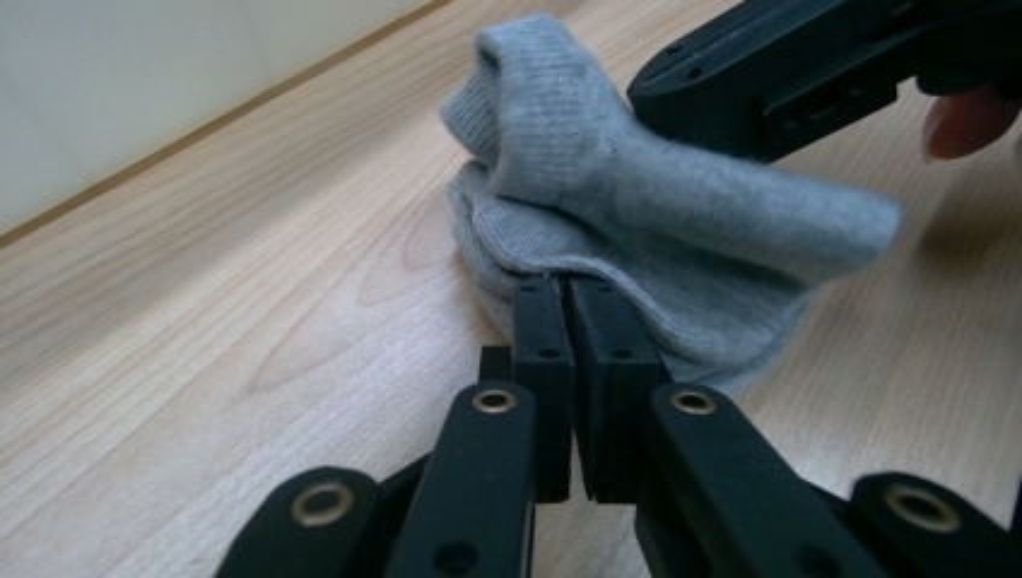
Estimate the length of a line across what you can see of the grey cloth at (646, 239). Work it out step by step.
Real size: about 7.6 cm
Endpoints: (452, 134), (799, 322)
Size in the image = sqrt((799 - 452)^2 + (322 - 134)^2) = 395 px
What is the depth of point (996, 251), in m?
0.152
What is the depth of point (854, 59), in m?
0.079
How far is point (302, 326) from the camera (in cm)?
12.4
